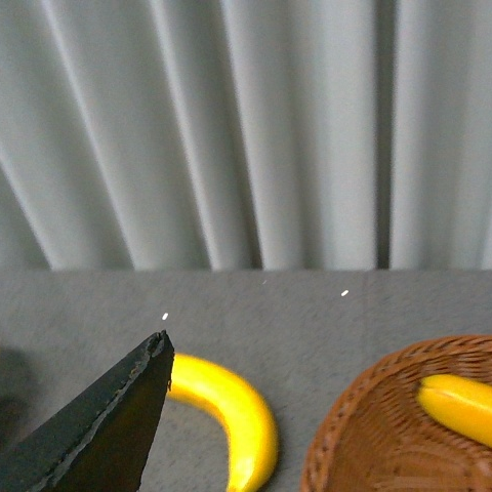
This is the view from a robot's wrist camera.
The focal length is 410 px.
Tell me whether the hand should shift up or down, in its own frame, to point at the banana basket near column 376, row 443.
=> down
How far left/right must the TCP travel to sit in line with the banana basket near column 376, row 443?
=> right: 5.7cm
